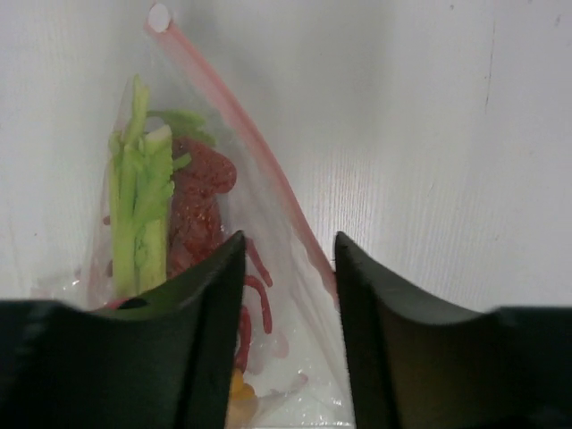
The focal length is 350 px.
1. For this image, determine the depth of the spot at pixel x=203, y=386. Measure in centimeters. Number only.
8.6
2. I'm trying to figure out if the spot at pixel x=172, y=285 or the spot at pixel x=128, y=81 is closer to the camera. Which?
spot at pixel x=172, y=285
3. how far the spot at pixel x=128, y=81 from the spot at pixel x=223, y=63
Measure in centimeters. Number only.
7.8
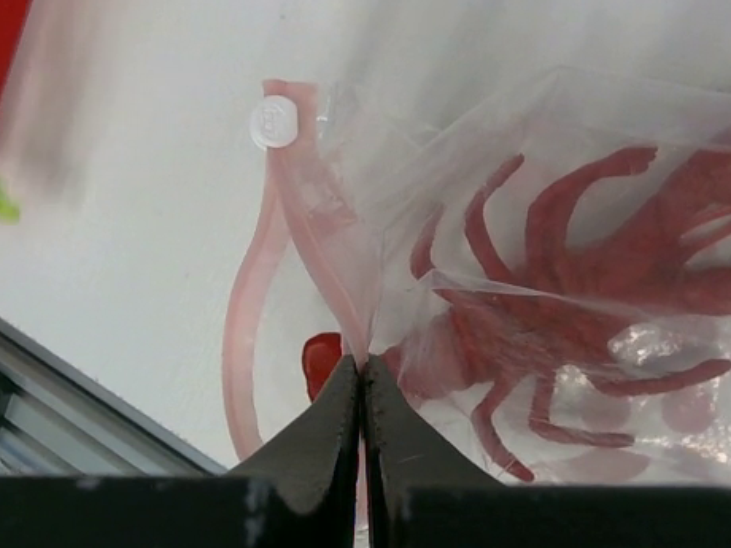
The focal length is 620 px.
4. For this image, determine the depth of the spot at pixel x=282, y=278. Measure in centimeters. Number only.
38.7
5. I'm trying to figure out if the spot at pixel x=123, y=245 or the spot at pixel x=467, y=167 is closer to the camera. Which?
spot at pixel x=467, y=167
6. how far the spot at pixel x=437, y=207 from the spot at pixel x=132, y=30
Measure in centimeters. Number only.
23.0
